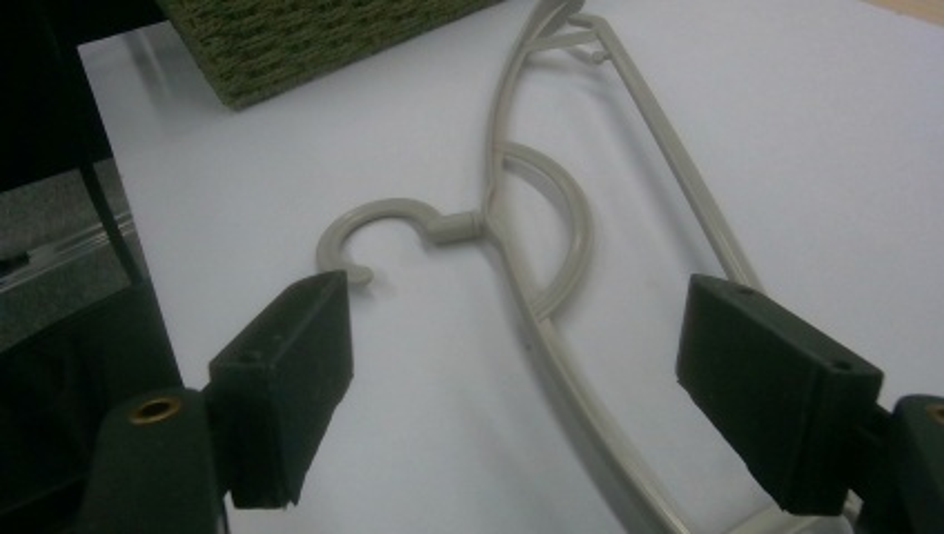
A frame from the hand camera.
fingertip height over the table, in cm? I'd estimate 9.2 cm.
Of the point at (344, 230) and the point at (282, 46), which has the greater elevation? The point at (282, 46) is higher.
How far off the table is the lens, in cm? The camera is at 18.6 cm.
